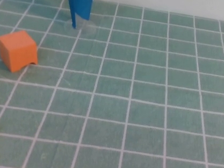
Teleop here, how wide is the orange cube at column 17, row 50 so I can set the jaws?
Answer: 1.9in
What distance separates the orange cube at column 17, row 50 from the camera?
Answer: 16.8in
